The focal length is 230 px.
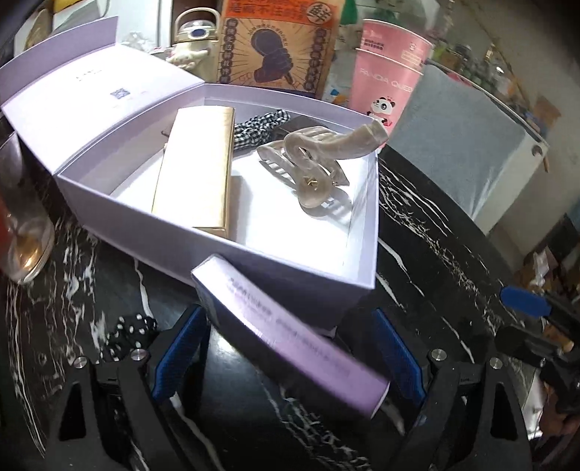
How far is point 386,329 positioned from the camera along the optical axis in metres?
0.091

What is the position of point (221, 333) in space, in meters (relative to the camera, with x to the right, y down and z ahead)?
(-0.039, 0.056, 0.118)

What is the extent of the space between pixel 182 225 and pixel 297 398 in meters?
0.105

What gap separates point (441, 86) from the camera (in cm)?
54.8

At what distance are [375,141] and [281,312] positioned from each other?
11.1cm

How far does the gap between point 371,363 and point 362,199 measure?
115mm

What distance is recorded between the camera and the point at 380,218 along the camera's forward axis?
0.202 metres

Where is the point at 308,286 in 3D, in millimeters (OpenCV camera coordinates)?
(8, 21, 92)

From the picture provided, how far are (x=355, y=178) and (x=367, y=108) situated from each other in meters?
0.096

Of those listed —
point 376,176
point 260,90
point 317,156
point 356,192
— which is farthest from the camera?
point 260,90

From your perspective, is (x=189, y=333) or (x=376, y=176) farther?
(x=376, y=176)

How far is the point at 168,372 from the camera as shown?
0.064m

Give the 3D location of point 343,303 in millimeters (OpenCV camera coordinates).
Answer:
(24, 29, 95)

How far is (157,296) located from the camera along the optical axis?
12.4 cm

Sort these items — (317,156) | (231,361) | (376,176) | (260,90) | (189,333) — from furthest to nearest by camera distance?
(260,90)
(317,156)
(376,176)
(231,361)
(189,333)

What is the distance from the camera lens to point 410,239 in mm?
191

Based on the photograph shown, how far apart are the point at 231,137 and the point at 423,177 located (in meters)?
0.268

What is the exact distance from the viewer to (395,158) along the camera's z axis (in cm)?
29.7

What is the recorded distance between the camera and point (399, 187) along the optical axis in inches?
9.69

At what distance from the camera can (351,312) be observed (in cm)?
13.9

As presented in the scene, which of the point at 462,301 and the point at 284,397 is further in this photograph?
the point at 462,301

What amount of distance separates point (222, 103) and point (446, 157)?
719 mm
